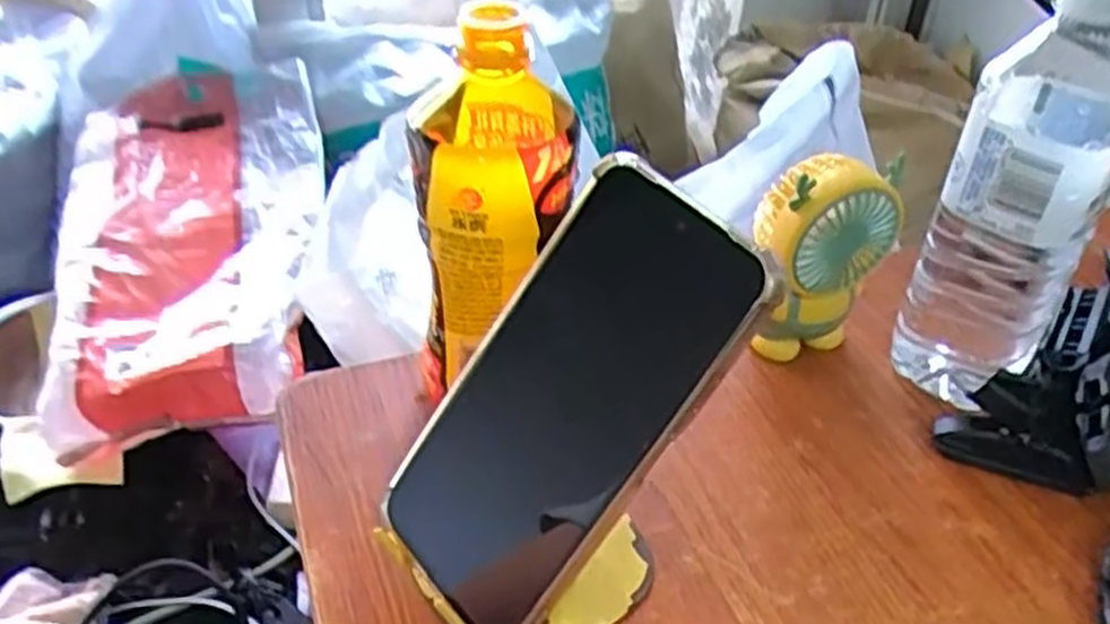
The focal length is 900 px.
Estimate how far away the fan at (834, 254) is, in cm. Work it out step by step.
Edge pixels: (864, 162), (757, 353)
True span ≈ 11.2 cm
Span in pixels = √((864 - 757)² + (353 - 162)²) = 219 px
Distance from the camera = focal length × true span / span in pixels = 900 × 11.2 / 219 = 46.0 cm
